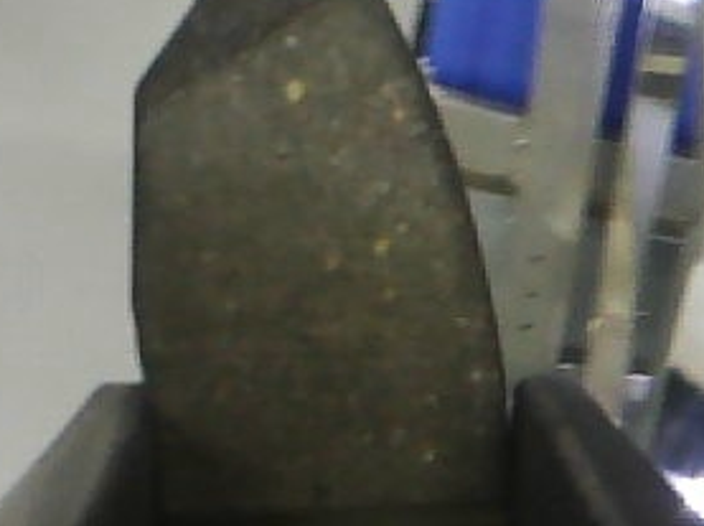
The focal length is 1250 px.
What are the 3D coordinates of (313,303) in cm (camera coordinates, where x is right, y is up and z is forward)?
(-0.4, -0.4, 11.9)

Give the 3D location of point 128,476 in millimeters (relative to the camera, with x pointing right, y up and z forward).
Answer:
(-18, -17, 105)

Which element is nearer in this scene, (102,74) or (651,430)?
(651,430)

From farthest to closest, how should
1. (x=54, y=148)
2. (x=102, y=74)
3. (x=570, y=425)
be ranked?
1. (x=102, y=74)
2. (x=54, y=148)
3. (x=570, y=425)

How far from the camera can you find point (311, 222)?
119 millimetres

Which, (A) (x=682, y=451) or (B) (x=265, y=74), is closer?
(B) (x=265, y=74)

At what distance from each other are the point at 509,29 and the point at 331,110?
1.067 meters

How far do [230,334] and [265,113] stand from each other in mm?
21

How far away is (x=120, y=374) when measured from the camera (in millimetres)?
1434

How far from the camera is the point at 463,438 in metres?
0.120

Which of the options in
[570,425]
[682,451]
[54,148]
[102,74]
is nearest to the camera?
[570,425]

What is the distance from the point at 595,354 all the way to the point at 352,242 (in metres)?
1.066

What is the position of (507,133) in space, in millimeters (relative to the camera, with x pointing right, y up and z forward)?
(149, 125, 1199)

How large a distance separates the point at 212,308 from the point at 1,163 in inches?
64.78

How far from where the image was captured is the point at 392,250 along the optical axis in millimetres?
118

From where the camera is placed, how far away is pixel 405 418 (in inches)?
4.66

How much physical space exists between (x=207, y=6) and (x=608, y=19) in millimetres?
937

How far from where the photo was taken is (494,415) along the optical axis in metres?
0.120

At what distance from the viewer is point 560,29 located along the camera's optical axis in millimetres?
1045

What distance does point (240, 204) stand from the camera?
0.388 ft

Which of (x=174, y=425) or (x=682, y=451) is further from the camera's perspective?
(x=682, y=451)

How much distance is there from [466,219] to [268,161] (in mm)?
20

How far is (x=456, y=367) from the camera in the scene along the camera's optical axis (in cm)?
11.8
